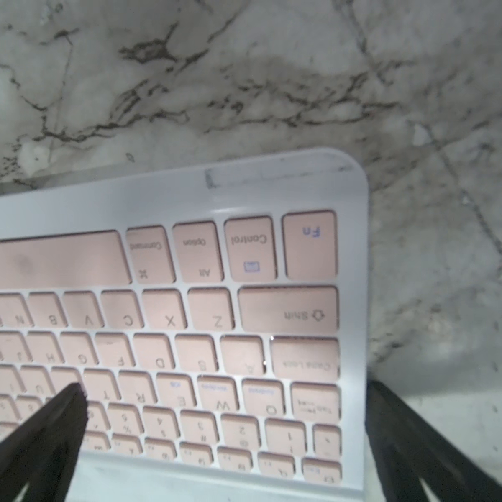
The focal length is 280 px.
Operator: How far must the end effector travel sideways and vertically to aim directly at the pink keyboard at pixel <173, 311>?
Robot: left: 0.7 in, then up: 1.2 in
